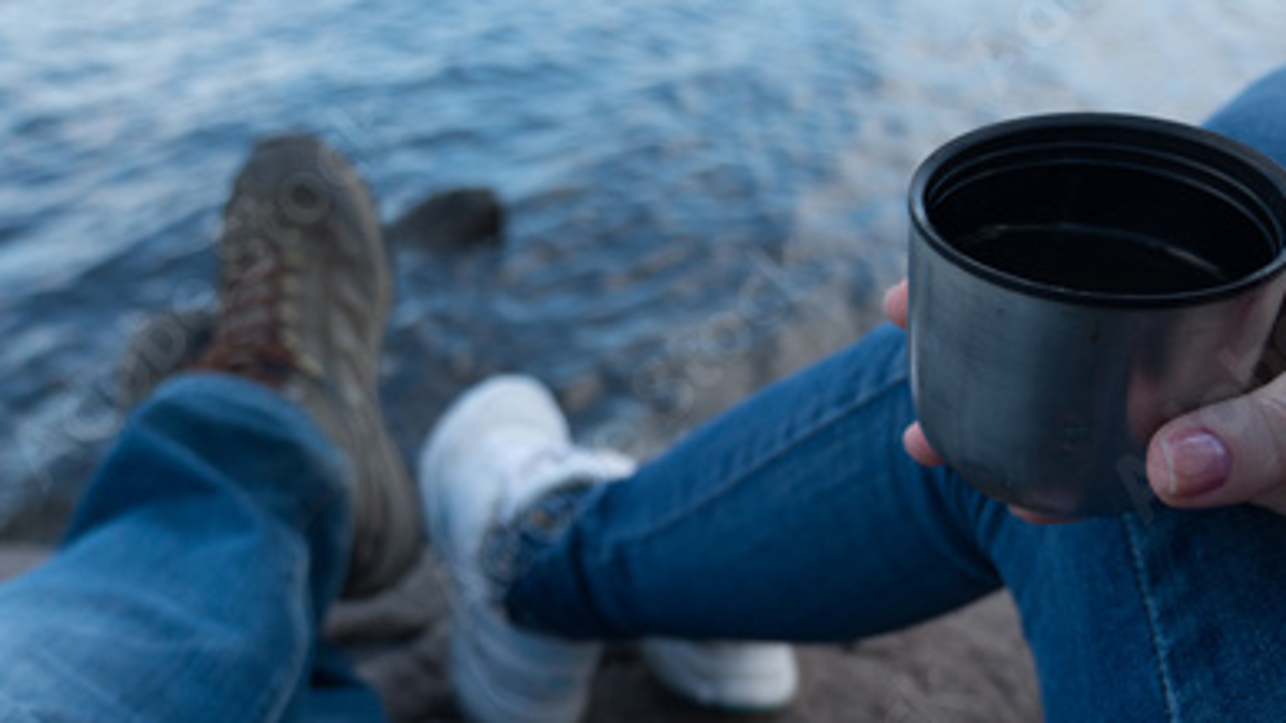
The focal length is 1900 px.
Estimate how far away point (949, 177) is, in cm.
50.2
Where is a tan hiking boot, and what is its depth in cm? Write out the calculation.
Position in the image: (319, 326)
Endpoints: (266, 140), (389, 585)
Size in the image = √((389 − 266)² + (585 − 140)²) = 462 px
True size ≈ 23.7 cm
Distance = focal length × true size / size in the image = 1900 × 23.7 / 462 = 97.5 cm
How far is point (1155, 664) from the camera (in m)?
0.554
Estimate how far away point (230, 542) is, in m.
0.711
